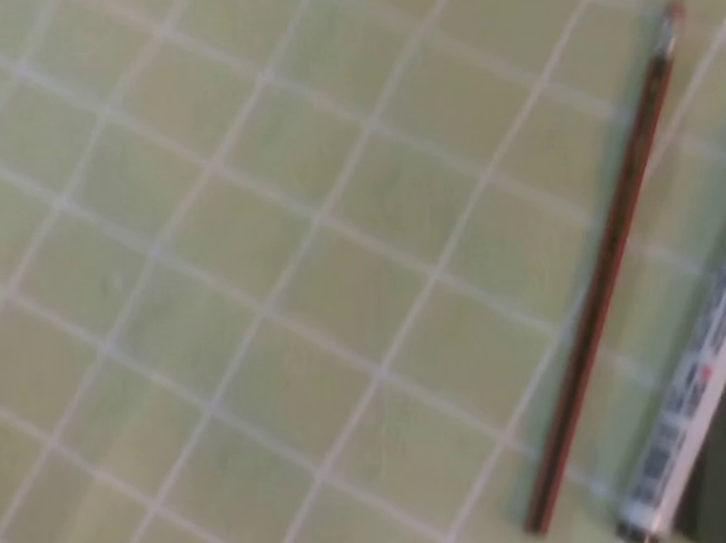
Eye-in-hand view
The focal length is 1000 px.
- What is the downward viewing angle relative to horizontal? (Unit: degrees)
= 69
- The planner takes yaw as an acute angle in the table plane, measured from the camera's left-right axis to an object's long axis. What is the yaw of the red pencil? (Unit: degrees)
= 73
